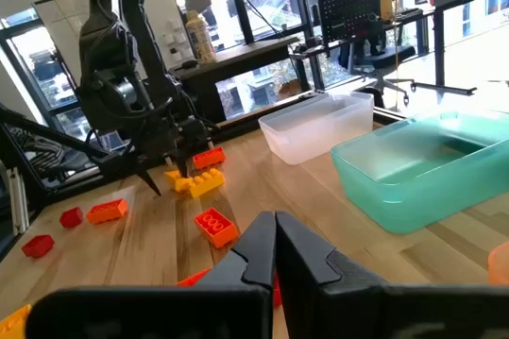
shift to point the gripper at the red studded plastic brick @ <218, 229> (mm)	left 47 and down 149
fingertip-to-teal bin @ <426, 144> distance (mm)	399
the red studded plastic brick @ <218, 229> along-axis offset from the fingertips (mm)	237
